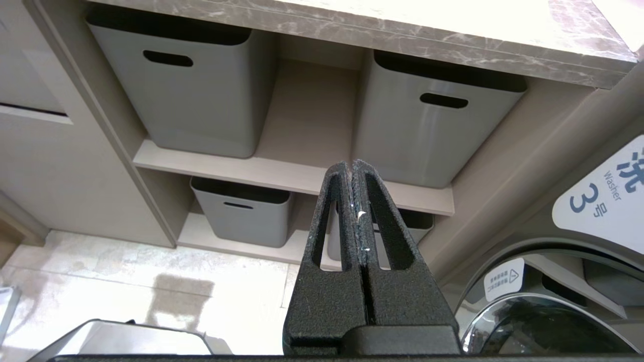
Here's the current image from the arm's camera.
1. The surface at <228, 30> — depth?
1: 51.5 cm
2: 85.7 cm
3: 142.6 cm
1: 51.5 cm
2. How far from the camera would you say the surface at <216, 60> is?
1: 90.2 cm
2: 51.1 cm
2: 51.1 cm
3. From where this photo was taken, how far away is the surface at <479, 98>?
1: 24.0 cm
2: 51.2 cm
2: 51.2 cm
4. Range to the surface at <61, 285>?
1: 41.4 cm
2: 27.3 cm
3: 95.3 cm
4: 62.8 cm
3: 95.3 cm
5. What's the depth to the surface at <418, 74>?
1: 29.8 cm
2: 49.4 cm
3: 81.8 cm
2: 49.4 cm
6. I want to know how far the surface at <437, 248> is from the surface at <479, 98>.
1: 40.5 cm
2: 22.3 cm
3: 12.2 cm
1: 40.5 cm
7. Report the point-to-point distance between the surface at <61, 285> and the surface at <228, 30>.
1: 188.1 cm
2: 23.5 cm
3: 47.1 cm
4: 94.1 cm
4: 94.1 cm
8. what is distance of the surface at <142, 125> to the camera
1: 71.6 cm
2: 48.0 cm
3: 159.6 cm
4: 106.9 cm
1: 71.6 cm
